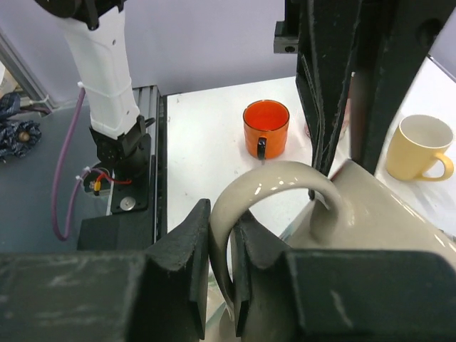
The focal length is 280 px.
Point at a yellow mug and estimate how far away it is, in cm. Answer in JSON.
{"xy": [426, 135], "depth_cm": 47.9}
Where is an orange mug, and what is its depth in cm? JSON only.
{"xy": [266, 117], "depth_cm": 57.8}
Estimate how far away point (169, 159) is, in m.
0.60
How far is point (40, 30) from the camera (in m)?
0.60
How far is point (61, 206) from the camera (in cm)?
54.3
